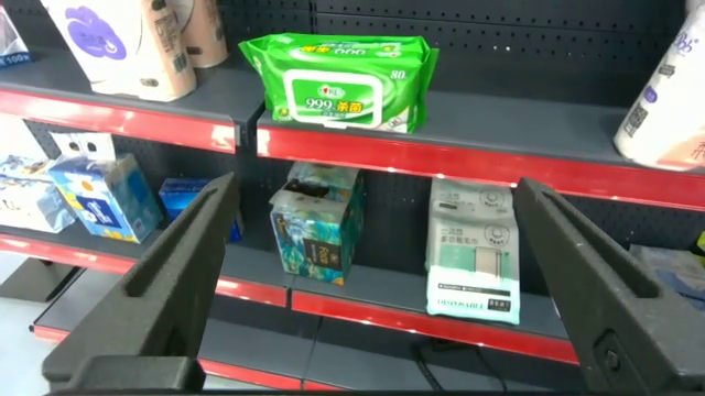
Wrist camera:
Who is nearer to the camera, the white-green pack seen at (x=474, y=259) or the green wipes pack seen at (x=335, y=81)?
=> The green wipes pack.
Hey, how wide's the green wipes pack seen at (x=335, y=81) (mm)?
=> ~105mm.
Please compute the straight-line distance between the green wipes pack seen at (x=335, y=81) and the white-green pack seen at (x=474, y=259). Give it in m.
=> ~0.459m.
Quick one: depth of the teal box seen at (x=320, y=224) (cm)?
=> ~62.1cm.
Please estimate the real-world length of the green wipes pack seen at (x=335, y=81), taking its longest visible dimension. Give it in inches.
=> ~7.6in.
